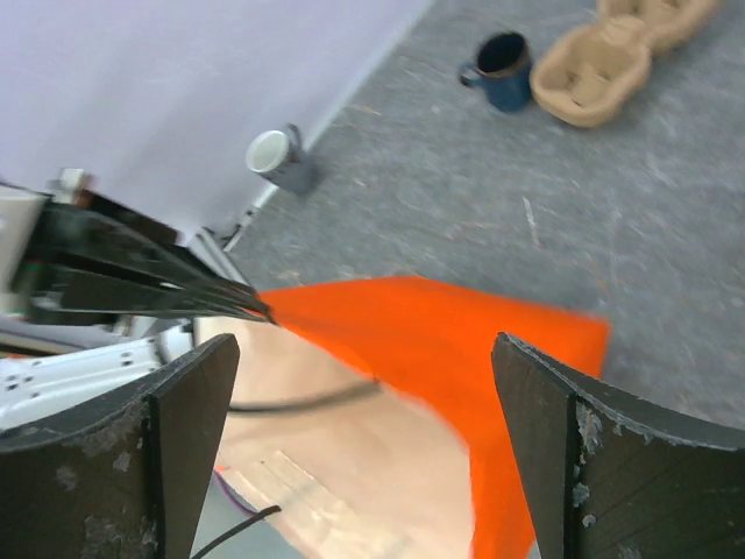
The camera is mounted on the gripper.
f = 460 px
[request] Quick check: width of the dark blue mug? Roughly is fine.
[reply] 9 centimetres
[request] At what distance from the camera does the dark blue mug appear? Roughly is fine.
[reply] 53 centimetres
